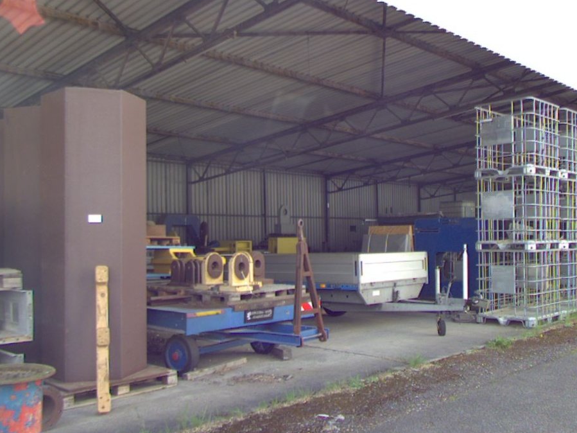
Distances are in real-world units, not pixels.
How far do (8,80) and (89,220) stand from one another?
30.9ft

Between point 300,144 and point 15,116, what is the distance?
53.4ft

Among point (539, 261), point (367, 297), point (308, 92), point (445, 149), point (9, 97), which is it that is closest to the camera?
point (367, 297)

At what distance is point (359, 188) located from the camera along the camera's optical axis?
2992 centimetres

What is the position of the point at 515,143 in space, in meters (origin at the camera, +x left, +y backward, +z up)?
(-3.96, -11.09, 1.23)

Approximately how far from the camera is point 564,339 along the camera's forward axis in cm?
868

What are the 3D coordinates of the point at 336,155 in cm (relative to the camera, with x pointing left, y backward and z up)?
(-185, -2414, 223)

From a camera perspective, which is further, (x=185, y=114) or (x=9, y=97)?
(x=185, y=114)

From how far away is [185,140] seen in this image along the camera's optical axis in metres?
20.3

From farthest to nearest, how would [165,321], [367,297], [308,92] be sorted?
[308,92], [367,297], [165,321]

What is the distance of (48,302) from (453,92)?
14.1 metres

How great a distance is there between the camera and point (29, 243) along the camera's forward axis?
251 inches

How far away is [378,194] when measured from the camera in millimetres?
30797

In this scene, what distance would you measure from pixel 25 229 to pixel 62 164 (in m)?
1.10

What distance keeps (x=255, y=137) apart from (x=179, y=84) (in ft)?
19.6

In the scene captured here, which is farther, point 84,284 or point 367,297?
point 367,297

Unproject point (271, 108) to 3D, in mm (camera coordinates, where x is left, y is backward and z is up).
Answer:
(443, -17421, 2844)

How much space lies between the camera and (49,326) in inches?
226

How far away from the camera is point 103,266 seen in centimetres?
558

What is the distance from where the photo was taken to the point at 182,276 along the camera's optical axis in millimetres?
7799

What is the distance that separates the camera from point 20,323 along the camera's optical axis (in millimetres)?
5234

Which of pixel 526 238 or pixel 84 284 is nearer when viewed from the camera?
pixel 84 284

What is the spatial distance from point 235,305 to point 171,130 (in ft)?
42.5
